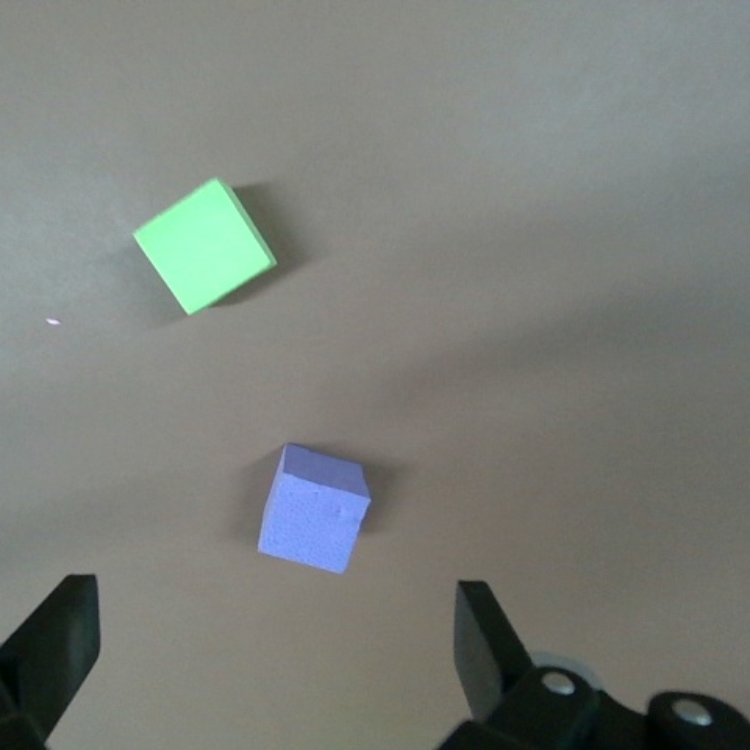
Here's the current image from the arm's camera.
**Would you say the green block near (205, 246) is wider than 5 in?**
No.

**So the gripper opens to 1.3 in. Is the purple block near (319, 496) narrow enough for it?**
No.

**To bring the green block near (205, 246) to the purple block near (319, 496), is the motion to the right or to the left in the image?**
right

